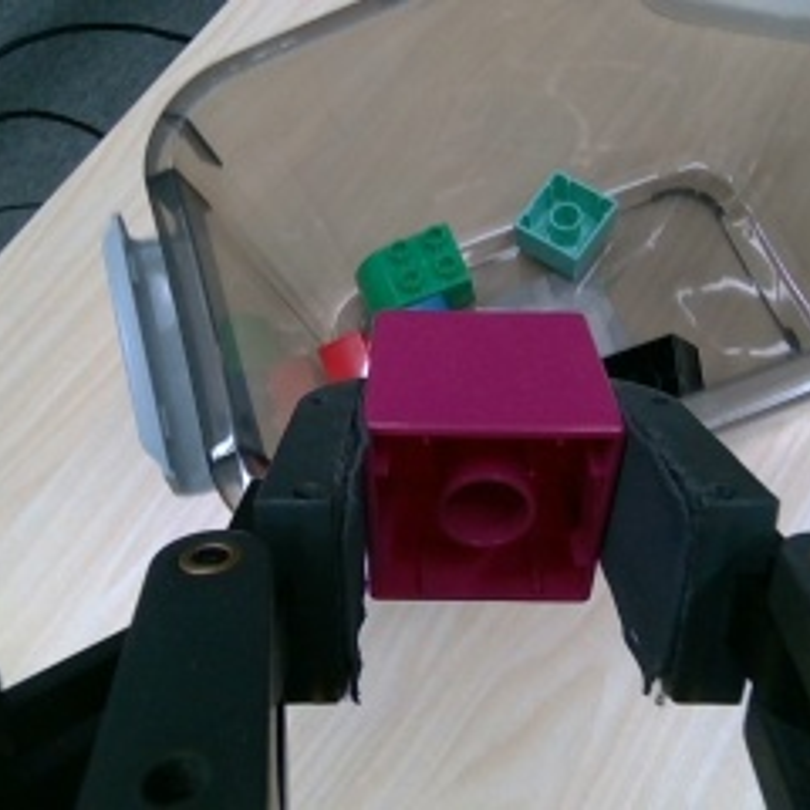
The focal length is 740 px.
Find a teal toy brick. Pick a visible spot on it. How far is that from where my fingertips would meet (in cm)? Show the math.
Where the fingertips would meet: at (483, 453), depth ≈ 11.4 cm
Teal toy brick: at (568, 217), depth ≈ 31.6 cm
Ahead = object depth - fingertip depth = 31.6 - 11.4 = 20.2 cm
Right of the fingertips ≈ 5.4 cm
Down from the fingertips ≈ -8.8 cm
Distance = √(ahead² + right² + down²) = √(20.2² + 5.4² + (-8.8)²) = 22.7 cm
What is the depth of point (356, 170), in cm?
28.5
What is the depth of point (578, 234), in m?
0.314
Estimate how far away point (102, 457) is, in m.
0.340
